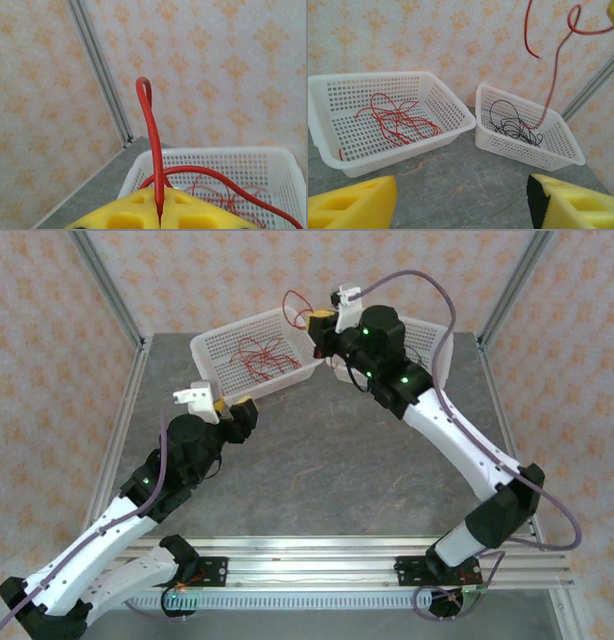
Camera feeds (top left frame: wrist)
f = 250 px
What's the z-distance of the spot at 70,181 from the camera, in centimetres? 78.7
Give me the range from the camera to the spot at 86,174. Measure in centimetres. 82.8
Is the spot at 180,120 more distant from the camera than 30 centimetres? Yes.
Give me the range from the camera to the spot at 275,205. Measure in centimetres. 51.7
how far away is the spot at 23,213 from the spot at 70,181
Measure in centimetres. 14.6
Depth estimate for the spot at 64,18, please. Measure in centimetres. 67.5
